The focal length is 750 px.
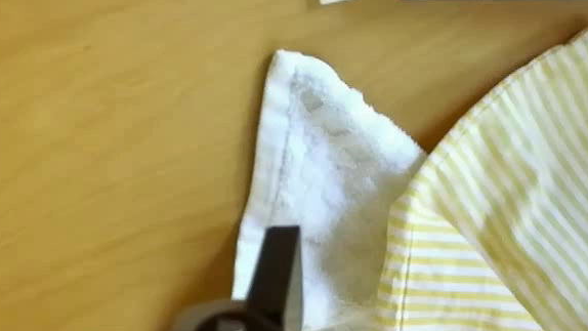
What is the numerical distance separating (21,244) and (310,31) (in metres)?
0.17

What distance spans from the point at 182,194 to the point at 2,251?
3.41 inches

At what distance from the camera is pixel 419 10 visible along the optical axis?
340 mm

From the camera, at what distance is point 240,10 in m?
0.33

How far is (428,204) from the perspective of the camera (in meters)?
0.36

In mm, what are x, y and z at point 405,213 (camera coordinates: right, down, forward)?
(54, 23, 361)

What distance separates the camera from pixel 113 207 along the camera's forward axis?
0.36 metres

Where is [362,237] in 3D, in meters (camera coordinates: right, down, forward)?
(0.035, 0.036, 0.381)

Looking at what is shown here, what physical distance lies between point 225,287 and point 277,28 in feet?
0.47

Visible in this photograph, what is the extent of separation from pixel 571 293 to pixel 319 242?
13.1cm

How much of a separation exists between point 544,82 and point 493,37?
1.39 inches

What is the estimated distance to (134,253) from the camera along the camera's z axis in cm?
37.9

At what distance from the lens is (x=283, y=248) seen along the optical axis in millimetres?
145

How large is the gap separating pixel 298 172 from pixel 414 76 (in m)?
0.07

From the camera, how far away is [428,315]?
375 millimetres

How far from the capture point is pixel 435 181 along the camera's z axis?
1.190 ft

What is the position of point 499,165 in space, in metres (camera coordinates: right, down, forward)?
(0.103, 0.000, 0.370)

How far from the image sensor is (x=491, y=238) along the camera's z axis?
1.251ft
